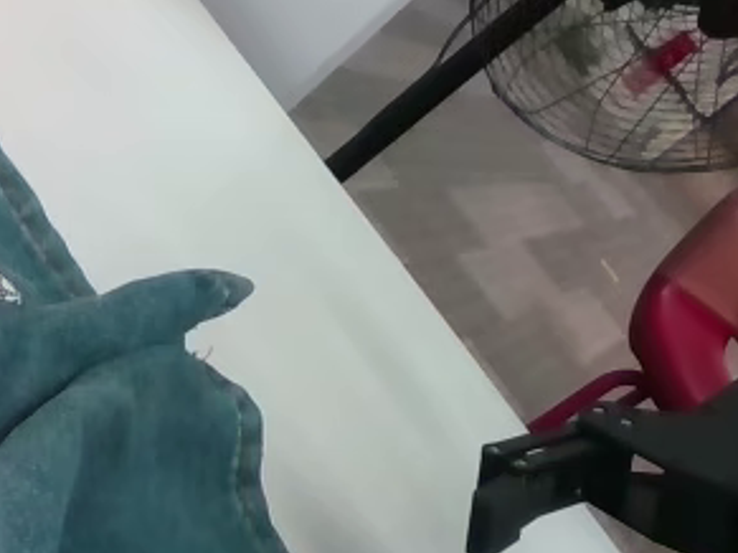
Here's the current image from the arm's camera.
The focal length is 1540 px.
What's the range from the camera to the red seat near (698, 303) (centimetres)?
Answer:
162.7 cm
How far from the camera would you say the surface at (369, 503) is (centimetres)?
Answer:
59.4 cm
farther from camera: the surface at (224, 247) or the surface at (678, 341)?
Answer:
the surface at (678, 341)
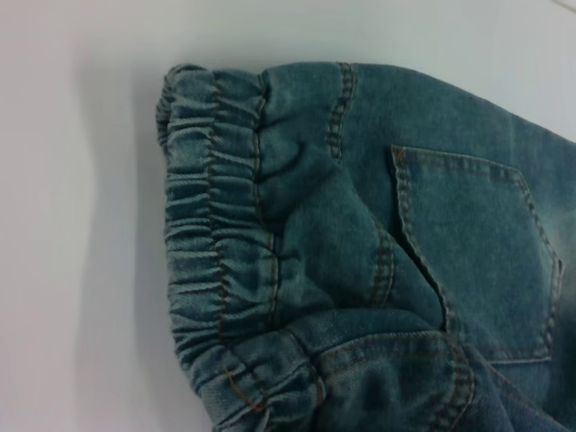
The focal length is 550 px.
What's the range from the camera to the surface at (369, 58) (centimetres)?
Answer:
31.1 cm
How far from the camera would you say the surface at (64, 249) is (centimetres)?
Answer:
20.0 cm
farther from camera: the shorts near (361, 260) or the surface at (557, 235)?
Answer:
the surface at (557, 235)
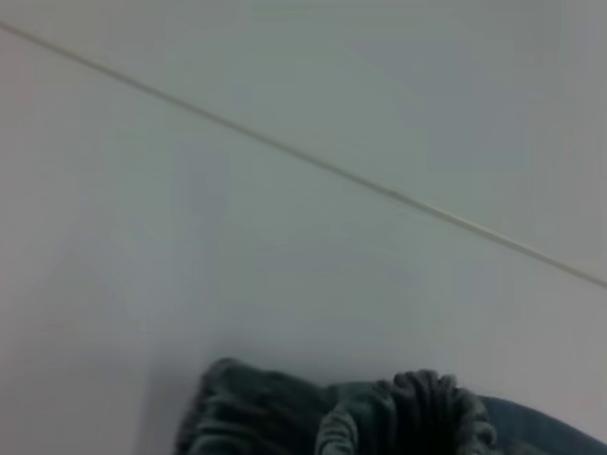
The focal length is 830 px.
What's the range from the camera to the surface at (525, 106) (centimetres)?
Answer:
49.6 cm
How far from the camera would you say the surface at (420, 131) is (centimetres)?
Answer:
41.7 cm
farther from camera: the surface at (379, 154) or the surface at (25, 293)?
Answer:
the surface at (379, 154)
